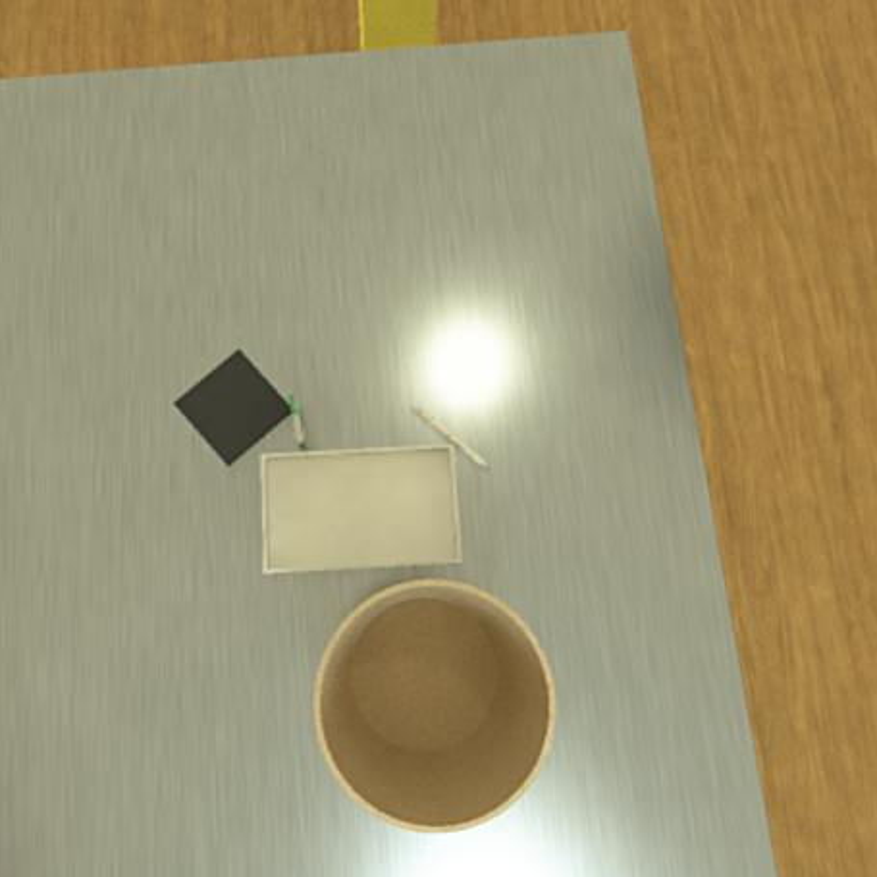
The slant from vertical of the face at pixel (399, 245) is 90 degrees.
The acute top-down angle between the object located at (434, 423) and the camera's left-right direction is 40 degrees.
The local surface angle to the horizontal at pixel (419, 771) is 81 degrees.
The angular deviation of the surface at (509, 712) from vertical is 9 degrees.
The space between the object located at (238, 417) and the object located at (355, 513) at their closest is 0.7 inches.
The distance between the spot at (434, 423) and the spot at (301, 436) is 5.6 inches.
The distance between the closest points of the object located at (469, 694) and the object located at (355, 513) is 1.0 inches.
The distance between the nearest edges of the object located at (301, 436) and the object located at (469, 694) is 6.9 inches.
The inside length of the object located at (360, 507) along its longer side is 7.7 inches.
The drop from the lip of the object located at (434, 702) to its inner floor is 5.6 inches.
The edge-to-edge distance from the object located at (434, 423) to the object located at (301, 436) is 4.7 inches.
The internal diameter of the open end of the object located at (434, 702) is 7.1 inches.
